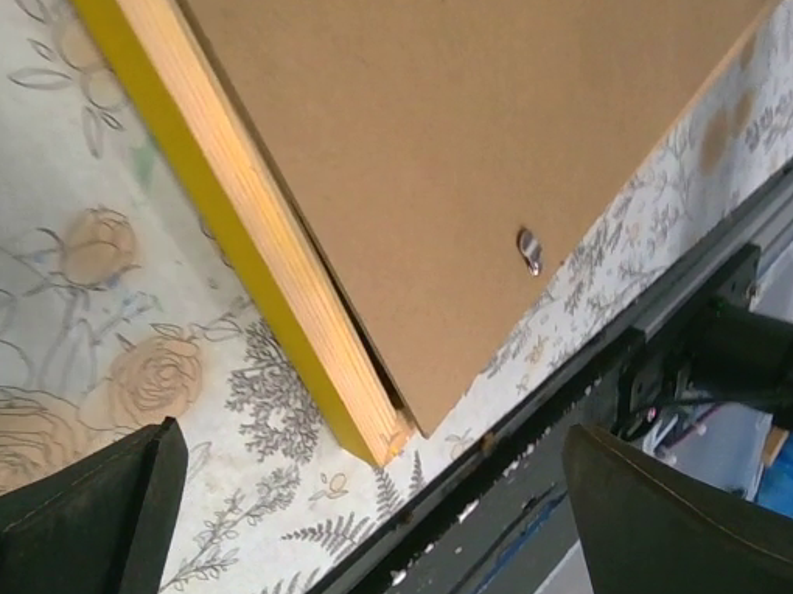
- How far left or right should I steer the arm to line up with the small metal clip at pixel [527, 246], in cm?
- Right by 5.3 cm
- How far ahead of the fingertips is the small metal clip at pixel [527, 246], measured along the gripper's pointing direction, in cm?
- 9.8 cm
